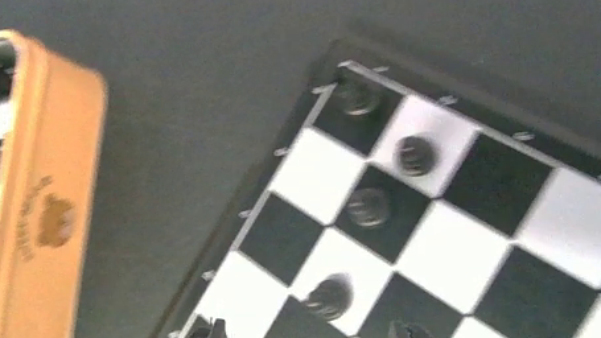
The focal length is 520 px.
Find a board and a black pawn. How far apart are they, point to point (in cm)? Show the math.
Board: at (560, 267), depth ≈ 18.0 cm
Black pawn: at (414, 151), depth ≈ 20.2 cm
Gap in the image plane ≈ 6.2 cm
Depth gap = 20.2 − 18.0 = 2.2 cm
Distance = √(gap in the image plane² + depth gap²) = √(6.2² + 2.2²) = 6.6 cm
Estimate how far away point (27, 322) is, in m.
0.246
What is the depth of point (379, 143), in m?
0.212
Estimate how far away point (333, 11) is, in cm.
25.0
